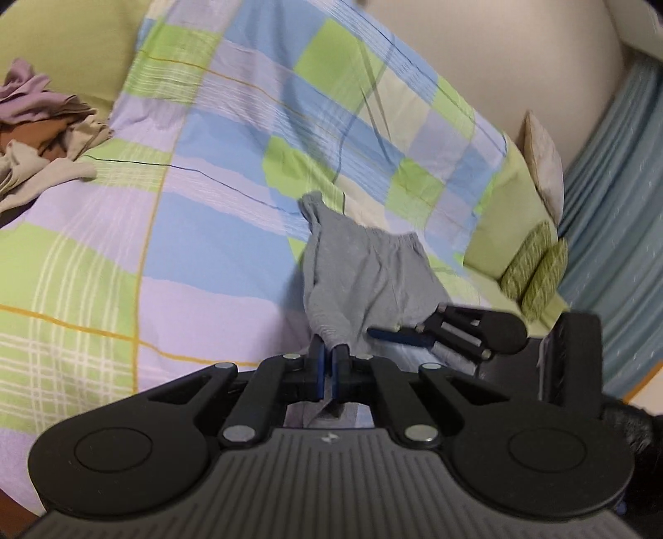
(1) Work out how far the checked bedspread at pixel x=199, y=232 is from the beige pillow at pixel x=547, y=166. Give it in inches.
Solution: 56.3
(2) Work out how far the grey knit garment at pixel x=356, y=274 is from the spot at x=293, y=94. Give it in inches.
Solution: 14.6
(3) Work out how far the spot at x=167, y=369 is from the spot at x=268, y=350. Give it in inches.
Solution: 3.2
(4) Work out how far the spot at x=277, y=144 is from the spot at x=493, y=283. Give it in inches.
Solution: 41.2
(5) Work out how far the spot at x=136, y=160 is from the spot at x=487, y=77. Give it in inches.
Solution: 49.7
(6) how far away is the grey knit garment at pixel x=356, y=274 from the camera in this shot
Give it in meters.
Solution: 0.406
